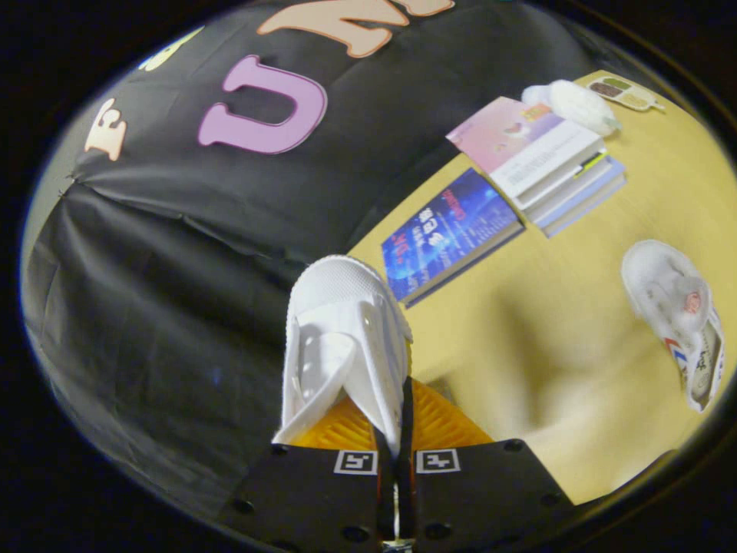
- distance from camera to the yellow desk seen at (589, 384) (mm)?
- 160 mm
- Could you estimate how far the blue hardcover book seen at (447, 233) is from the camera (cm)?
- 37.8 cm
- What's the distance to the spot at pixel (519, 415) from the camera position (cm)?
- 20.9 cm
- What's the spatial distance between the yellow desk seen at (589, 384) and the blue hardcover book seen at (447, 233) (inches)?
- 12.4 in
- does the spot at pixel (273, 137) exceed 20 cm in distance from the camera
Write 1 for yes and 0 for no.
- 1
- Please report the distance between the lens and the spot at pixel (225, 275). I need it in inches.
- 26.7 in
